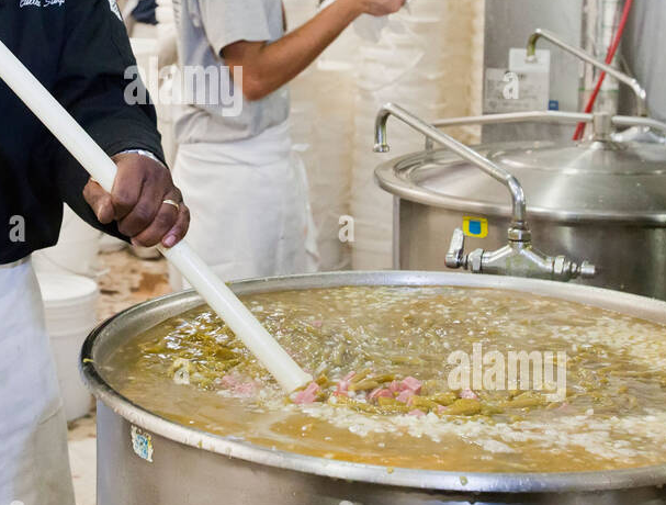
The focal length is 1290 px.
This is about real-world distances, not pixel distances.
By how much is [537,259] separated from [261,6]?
131cm

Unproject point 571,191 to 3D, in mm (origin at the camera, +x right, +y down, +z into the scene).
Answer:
(425, -112, 2388)

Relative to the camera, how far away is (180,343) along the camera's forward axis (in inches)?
72.1

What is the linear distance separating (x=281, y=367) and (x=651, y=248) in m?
0.93

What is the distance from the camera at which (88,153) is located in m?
1.61

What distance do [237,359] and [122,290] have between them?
12.3 ft

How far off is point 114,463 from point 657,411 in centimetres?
65

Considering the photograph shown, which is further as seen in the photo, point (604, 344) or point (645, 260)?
point (645, 260)

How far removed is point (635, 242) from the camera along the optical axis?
2319 millimetres

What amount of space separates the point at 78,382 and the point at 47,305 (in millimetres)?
259

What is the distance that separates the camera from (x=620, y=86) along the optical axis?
11.5ft

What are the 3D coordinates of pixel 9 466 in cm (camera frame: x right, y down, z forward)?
(-49, 32, 194)

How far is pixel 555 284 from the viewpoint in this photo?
6.63 feet

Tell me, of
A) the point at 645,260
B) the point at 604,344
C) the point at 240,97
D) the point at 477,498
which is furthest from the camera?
the point at 240,97

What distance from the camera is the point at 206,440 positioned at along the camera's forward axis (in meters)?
1.32

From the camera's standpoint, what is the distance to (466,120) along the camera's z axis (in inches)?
112

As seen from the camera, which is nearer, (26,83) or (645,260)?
(26,83)

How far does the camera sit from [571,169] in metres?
2.49

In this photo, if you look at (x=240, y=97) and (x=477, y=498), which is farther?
(x=240, y=97)

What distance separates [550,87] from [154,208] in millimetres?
2402

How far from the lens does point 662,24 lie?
3393 millimetres

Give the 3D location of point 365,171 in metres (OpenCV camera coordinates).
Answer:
(0.12, -0.31, 4.95)

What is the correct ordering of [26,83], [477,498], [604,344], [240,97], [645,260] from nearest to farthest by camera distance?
[477,498], [26,83], [604,344], [645,260], [240,97]
